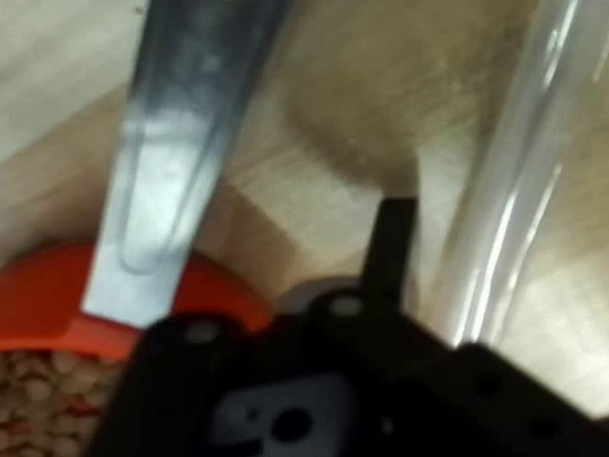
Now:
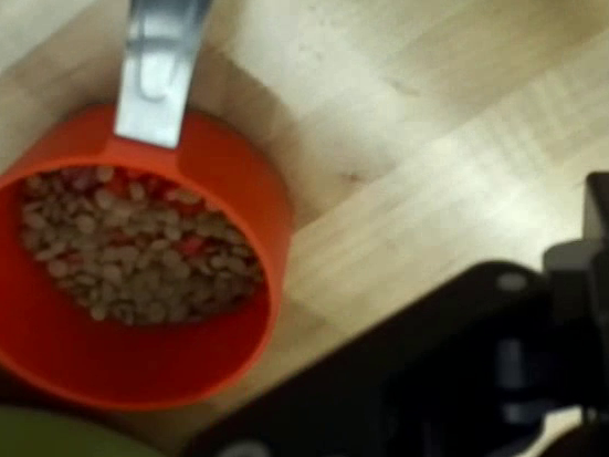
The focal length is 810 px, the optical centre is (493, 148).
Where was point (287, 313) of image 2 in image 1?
out of view
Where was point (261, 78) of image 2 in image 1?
[279, 219]
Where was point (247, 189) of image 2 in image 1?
hidden
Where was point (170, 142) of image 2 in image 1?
[155, 319]
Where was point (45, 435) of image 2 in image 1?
out of view
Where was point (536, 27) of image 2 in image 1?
out of view
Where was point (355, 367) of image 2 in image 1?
on the gripper
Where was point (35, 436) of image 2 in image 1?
out of view
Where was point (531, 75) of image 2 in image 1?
out of view
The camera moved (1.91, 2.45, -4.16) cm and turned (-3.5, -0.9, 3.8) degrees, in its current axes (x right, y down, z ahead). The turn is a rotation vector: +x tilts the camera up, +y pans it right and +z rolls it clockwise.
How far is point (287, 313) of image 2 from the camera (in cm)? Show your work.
In image 1: out of view, so can't triangulate
Depth ≈ 24.0 cm
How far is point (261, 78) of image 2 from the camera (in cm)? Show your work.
In image 1: (279, 219)
Lens distortion: small
Corrected for the turn = (279, 219) rotated by (3.5, 0.9, -3.8) degrees = (297, 183)
Shift in y = 183 - 78 = 105 px
Pixels from centre = 183 - 148 = 35 px
Depth = (focal length × move down - pixels from centre × move ahead) / shift = (810 × 2.45 - 35 × (-4.16)) / 105 = (1984.5 - (-145.6)) / 105 = 2130.1 / 105 = 20.3 cm
